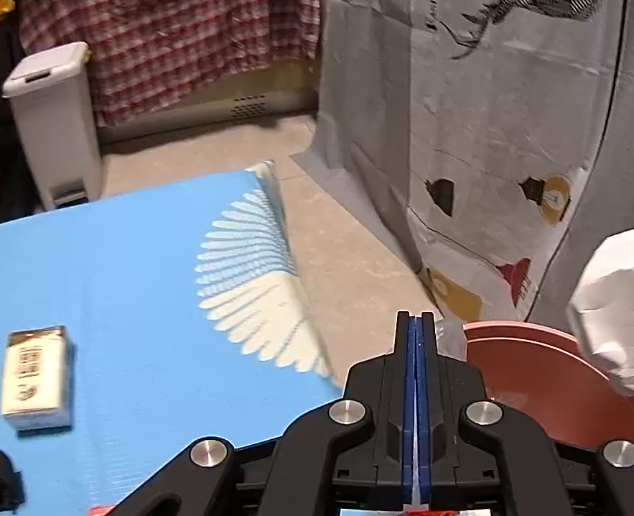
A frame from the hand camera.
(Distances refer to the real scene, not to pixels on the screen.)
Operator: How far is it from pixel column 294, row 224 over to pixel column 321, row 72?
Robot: Approximately 46.6 cm.
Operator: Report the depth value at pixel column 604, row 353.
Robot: Approximately 20.6 cm.
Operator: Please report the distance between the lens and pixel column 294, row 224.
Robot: Approximately 93.1 cm.
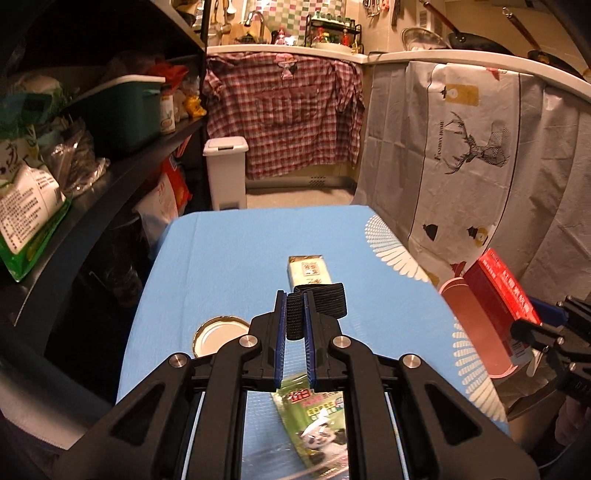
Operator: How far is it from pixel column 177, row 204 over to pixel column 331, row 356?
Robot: Approximately 79.8 cm.
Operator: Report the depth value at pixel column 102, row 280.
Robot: Approximately 34.1 cm.
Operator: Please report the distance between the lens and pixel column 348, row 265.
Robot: Approximately 37.3 cm.
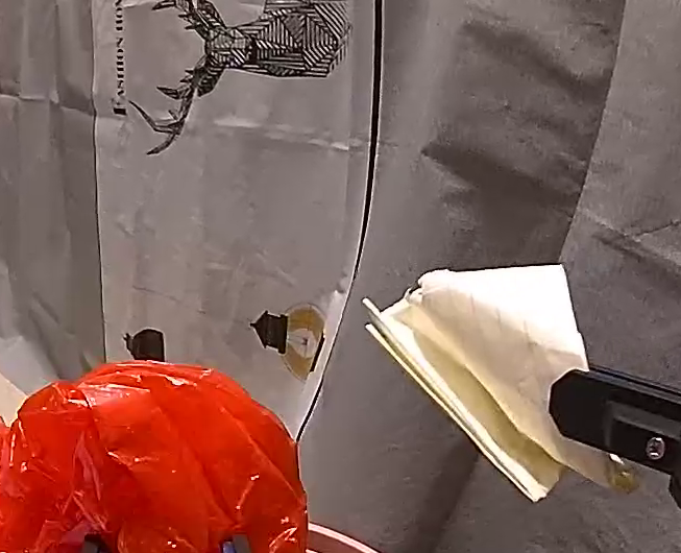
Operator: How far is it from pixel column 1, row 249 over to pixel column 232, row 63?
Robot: Approximately 68.7 cm.
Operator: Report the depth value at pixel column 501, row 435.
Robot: Approximately 19.3 cm.
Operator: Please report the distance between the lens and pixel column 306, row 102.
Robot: Approximately 45.1 cm.
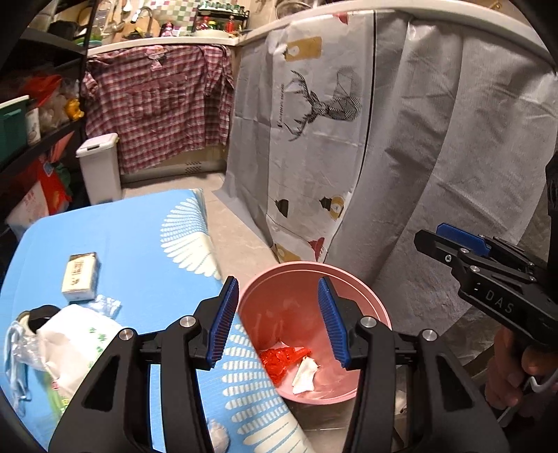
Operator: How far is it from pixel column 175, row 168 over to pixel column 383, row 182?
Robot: Approximately 117.6 cm.
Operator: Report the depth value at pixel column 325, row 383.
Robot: Approximately 38.2 cm.
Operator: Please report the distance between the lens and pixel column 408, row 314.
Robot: Approximately 33.1 cm.
